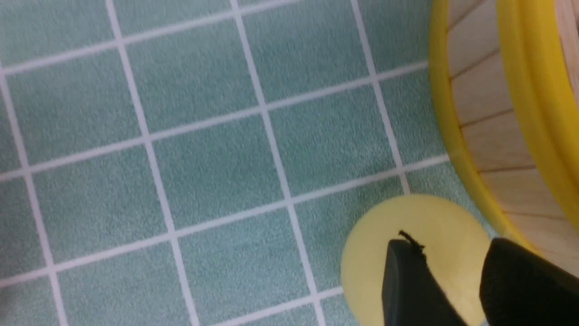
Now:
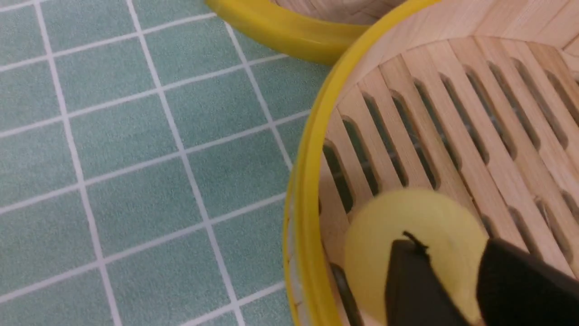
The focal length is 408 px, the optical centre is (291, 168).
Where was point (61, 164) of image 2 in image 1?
out of view
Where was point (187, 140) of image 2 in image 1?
out of view
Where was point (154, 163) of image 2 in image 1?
out of view
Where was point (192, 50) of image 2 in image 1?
out of view
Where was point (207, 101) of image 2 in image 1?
out of view
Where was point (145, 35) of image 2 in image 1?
out of view
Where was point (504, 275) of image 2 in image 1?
on the gripper
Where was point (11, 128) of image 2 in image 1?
out of view
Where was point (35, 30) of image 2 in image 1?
out of view
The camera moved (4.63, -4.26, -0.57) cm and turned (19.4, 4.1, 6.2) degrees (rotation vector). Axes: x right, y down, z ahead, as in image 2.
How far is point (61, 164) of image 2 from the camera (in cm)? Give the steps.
In image 1: out of view, so can't triangulate
Depth by eye ≈ 20.2 cm
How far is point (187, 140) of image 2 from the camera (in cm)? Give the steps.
In image 1: out of view, so can't triangulate
Depth by eye ≈ 21.3 cm
